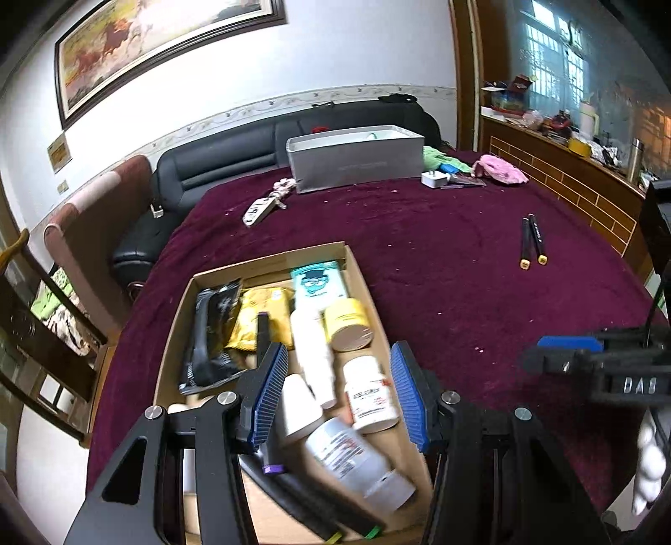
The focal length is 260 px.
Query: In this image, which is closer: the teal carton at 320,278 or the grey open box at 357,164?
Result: the teal carton
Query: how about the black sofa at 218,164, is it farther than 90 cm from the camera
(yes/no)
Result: yes
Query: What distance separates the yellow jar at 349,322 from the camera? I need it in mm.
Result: approximately 211 mm
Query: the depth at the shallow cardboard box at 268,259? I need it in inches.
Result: approximately 11.7 in
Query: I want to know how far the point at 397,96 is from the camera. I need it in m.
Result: approximately 1.320 m
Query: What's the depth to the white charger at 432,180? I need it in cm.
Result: approximately 47.1 cm
